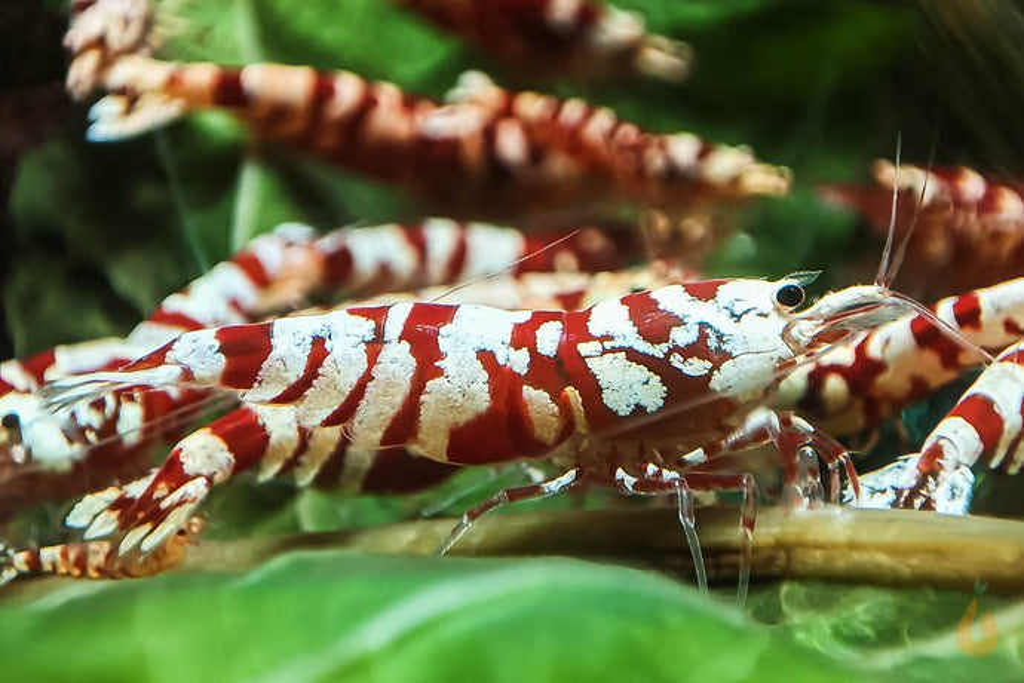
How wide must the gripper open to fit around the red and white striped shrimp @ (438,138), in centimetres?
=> 0.4 centimetres
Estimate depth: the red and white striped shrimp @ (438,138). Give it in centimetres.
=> 4.9 centimetres
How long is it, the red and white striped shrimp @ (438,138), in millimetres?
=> 24 millimetres
